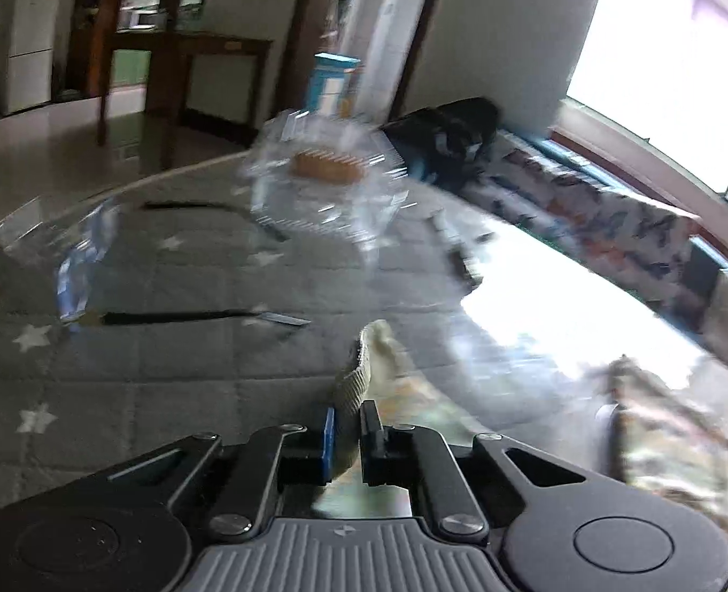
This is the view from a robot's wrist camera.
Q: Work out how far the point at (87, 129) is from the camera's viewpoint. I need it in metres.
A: 2.32 metres.
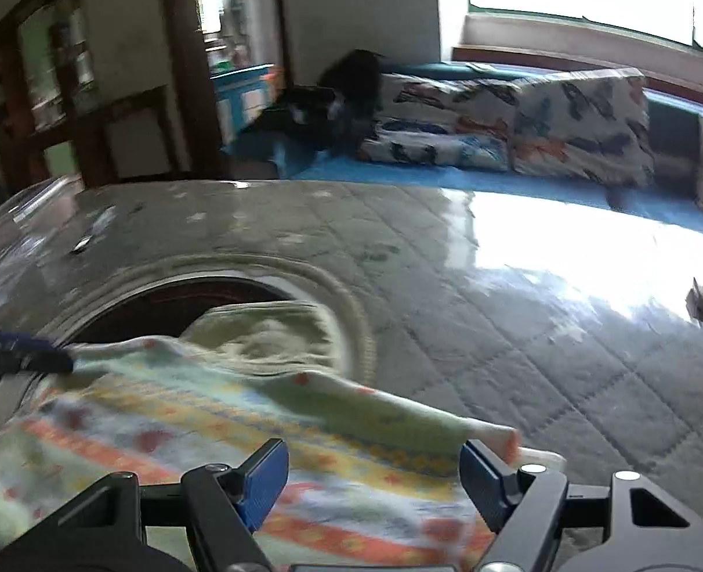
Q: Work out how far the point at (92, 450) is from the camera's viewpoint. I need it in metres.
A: 0.18 metres.
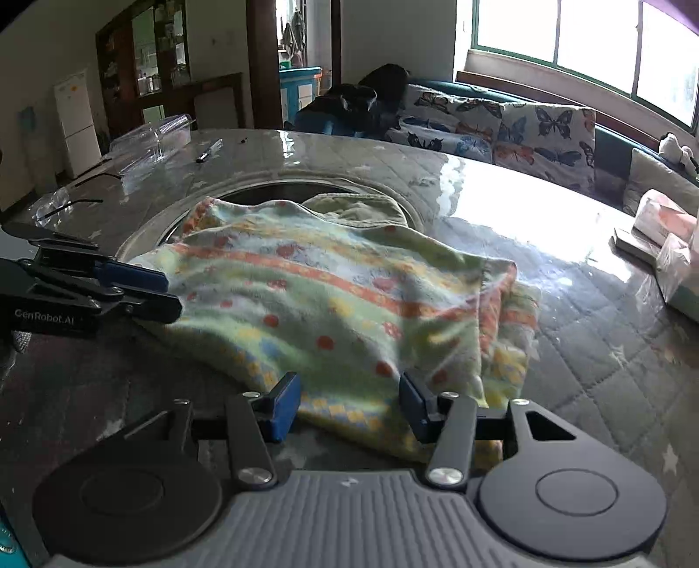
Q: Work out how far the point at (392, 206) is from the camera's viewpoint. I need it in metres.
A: 0.30 metres.
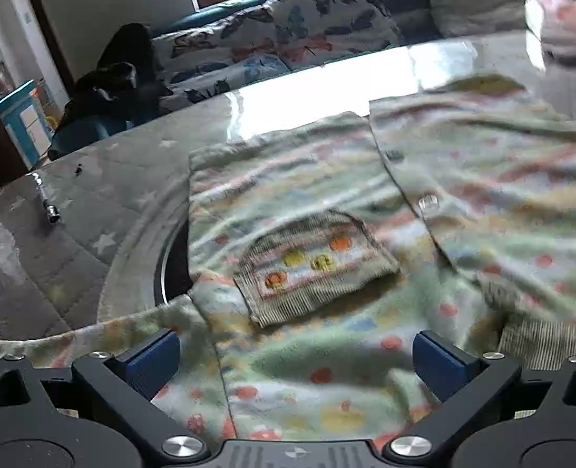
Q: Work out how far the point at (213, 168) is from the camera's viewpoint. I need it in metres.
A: 0.35 metres.
